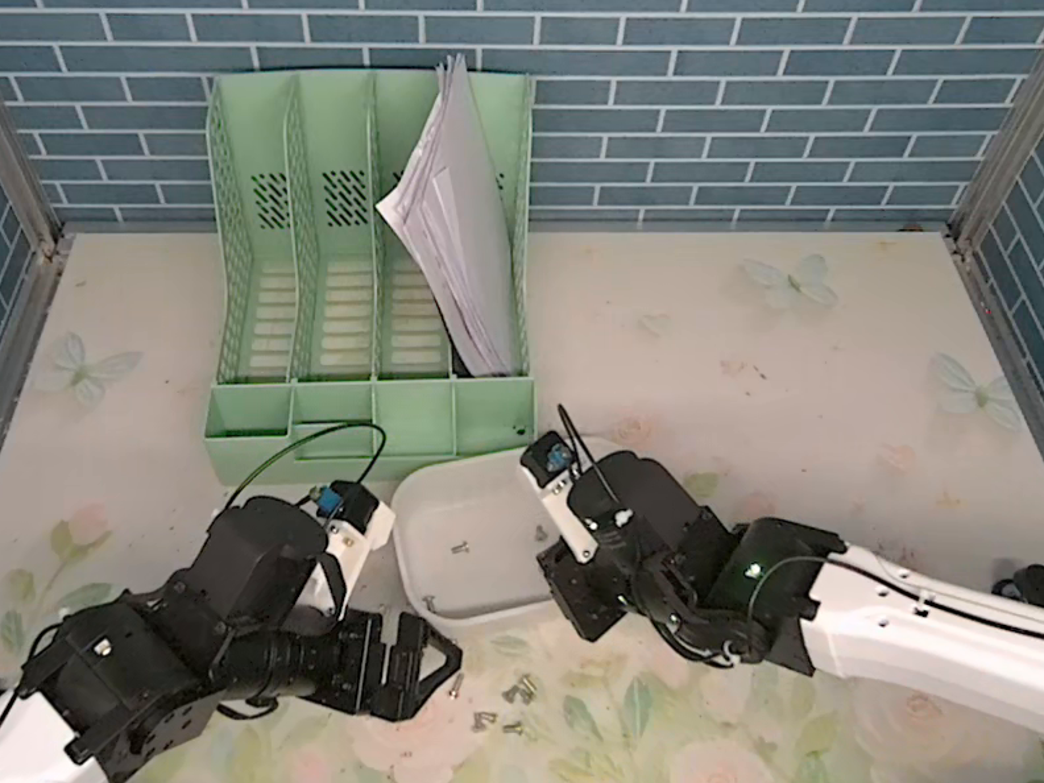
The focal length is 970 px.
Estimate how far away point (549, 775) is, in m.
0.82
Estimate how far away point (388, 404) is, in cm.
98.5
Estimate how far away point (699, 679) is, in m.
0.88
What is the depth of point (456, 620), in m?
0.84
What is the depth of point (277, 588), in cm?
57.1
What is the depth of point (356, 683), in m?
0.63
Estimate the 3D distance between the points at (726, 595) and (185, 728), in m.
0.32
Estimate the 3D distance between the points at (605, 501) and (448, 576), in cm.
36.8
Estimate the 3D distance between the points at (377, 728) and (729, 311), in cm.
61.9
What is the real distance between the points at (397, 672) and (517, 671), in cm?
27.6
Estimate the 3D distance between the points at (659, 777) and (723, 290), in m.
0.57
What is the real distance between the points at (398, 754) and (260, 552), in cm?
38.2
